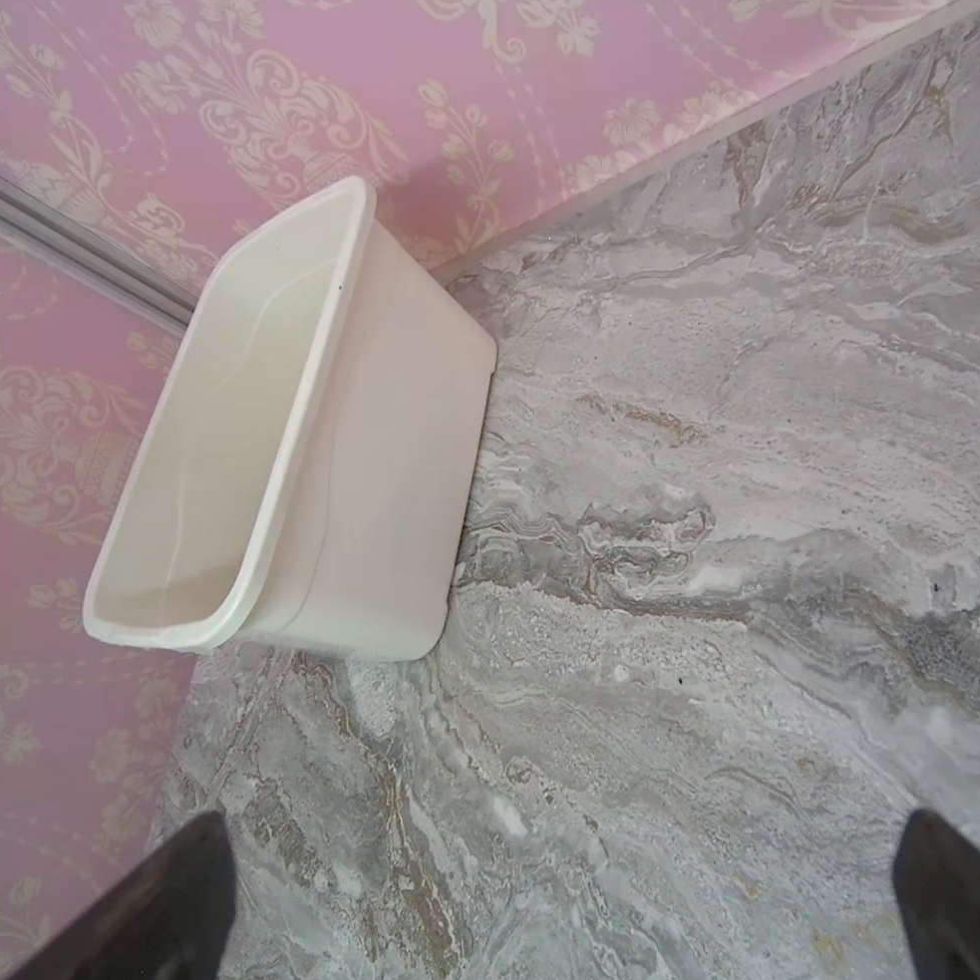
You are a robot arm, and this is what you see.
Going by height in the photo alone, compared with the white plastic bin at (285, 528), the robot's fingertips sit lower.
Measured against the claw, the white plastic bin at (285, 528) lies left.
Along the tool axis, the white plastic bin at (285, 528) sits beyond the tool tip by 29 cm.
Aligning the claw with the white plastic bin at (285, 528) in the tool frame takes 17 cm left and 12 cm down.
